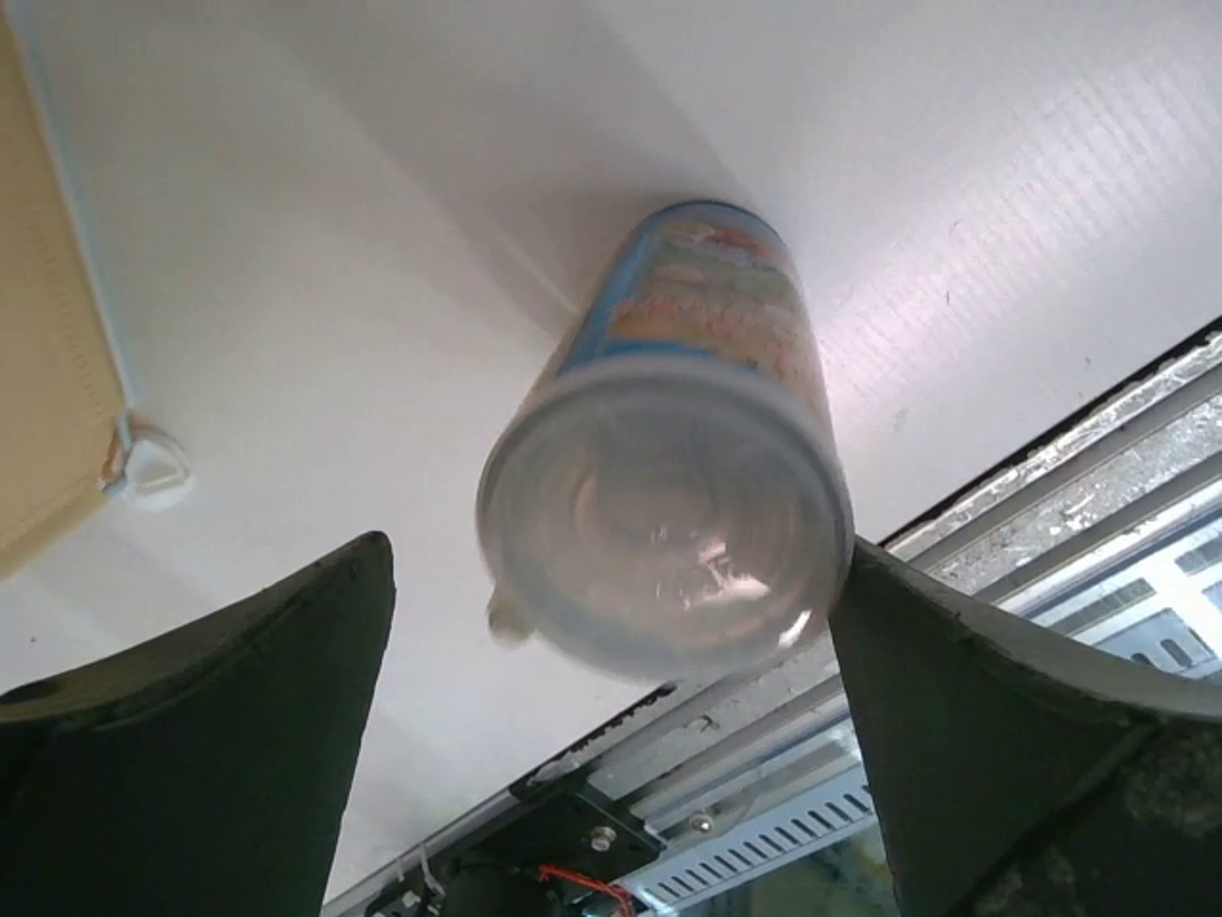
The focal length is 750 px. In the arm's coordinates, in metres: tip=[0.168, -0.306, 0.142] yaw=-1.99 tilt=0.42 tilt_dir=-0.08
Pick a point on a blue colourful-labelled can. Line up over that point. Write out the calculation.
Blue colourful-labelled can: pixel (669, 488)
Going straight down, the gripper lands at: (605, 552)
Gap right in the picture ≈ 0.013 m
Gap up in the picture ≈ 0.025 m
Picture right, in the arm's axes = (cos(yaw), sin(yaw)) = (cos(-1.99), sin(-1.99)) = (-0.407, -0.913)
Picture up, in the arm's axes = (-sin(yaw), cos(yaw)) = (0.913, -0.407)
Move = gap right × picture right + gap up × picture up = 0.013 × (-0.407, -0.913) + 0.025 × (0.913, -0.407) = (0.018, -0.022) m
Goal = tip + move = (0.168, -0.306) + (0.018, -0.022) = (0.186, -0.328) m
Distance to move = √(0.018² + (-0.022)²) = 0.028 m
Lined up before the move (within 0.02 m)? 0.028 ≥ 0.02, so no
